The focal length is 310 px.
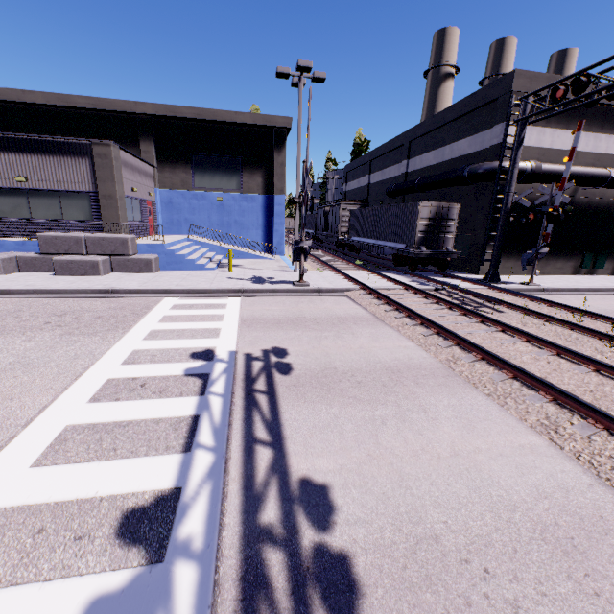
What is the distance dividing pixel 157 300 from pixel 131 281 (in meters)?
2.95

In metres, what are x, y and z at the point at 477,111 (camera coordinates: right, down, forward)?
(10.61, -12.16, 19.12)

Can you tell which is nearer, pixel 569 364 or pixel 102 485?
pixel 102 485

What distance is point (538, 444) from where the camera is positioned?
4492 mm

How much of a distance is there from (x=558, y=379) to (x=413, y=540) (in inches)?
203

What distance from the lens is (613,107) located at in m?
18.0

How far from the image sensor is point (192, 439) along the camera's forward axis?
4324 millimetres

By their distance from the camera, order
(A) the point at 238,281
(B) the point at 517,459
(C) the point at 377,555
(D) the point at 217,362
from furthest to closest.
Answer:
(A) the point at 238,281 > (D) the point at 217,362 > (B) the point at 517,459 > (C) the point at 377,555

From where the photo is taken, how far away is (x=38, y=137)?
15.5m

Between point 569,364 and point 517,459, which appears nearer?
point 517,459

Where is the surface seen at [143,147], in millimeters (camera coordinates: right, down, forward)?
(-12263, -11975, 23016)

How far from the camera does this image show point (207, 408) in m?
5.06

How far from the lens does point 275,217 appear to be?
1027 inches

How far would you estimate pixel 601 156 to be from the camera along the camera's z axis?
1866 centimetres

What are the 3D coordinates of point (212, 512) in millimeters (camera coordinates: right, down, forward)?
(-1004, 2186, 3262)

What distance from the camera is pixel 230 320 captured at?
9.51 m

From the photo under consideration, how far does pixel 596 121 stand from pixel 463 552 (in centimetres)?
2528

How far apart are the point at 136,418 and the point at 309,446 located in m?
2.70

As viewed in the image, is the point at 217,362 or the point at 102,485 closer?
the point at 102,485

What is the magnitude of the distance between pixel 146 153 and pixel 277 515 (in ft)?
88.4

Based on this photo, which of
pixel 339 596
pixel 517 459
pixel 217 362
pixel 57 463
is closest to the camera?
pixel 339 596

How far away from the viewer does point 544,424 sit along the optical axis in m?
4.83

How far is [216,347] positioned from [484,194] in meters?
18.5
